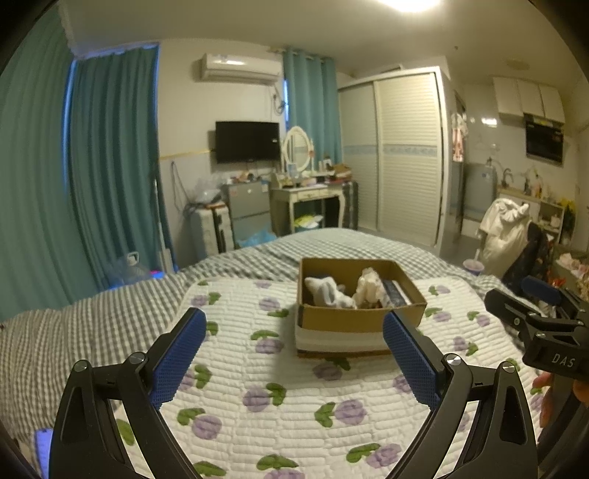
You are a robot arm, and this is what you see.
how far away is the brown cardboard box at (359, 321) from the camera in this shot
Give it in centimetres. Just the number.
32.0

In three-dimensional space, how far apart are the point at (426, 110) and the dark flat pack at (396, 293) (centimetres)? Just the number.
235.3

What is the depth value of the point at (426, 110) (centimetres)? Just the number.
174.0

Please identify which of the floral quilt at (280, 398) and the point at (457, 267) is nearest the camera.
floral quilt at (280, 398)

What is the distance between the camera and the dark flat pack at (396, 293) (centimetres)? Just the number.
39.2

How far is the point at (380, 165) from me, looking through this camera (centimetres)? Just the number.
248.1

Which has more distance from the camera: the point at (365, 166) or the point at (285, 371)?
point at (365, 166)

